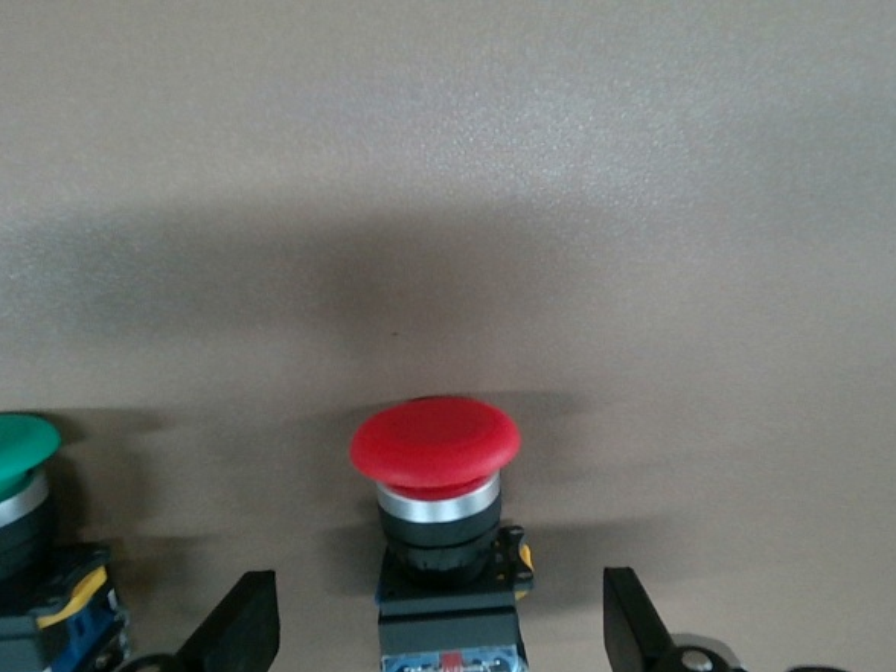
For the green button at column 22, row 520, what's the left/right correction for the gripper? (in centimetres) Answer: left: 9.5
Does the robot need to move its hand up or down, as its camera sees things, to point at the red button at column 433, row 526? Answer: up
